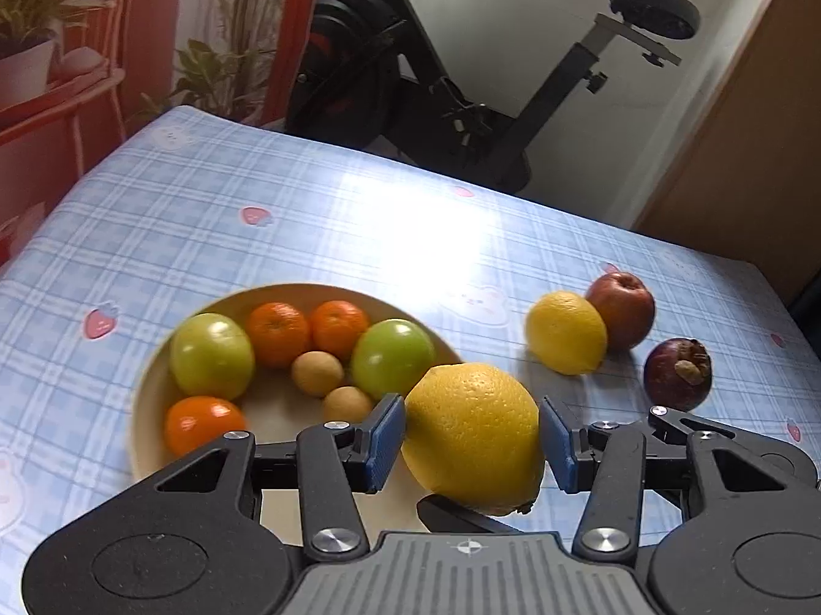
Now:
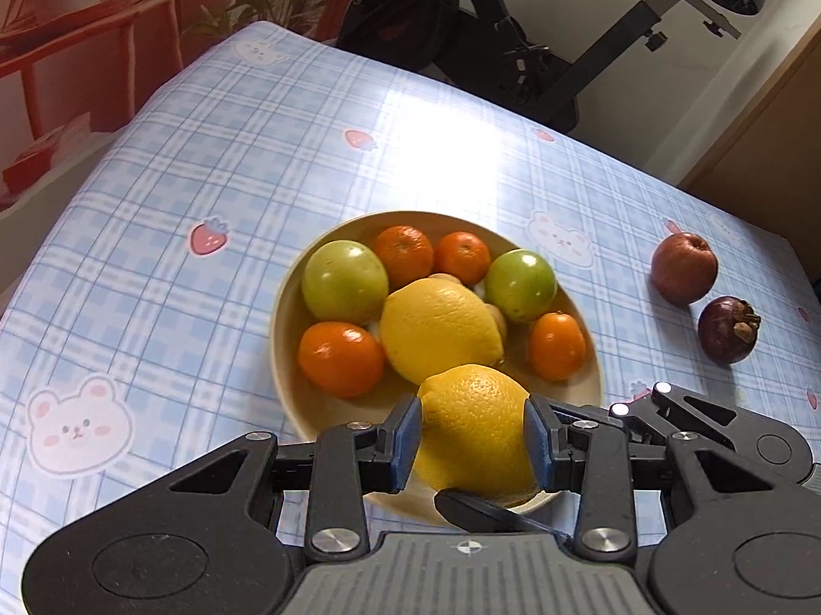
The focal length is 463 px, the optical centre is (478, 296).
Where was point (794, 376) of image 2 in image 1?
[770, 410]
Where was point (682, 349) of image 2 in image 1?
[621, 402]
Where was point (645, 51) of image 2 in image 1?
[587, 95]
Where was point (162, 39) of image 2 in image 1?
[106, 129]
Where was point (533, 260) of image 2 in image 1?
[408, 329]
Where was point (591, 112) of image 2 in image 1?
[548, 168]
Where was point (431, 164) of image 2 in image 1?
[327, 234]
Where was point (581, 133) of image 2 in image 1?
[539, 189]
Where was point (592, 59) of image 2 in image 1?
[535, 110]
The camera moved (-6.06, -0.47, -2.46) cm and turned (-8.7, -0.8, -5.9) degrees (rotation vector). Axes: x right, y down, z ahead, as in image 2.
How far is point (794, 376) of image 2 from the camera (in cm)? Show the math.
Same point in image 1: (770, 410)
Lens distortion: too large to triangulate
Depth by eye ≈ 38.8 cm
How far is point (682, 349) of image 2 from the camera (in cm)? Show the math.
Same point in image 1: (621, 402)
Lens distortion: too large to triangulate
Depth by eye ≈ 32.8 cm
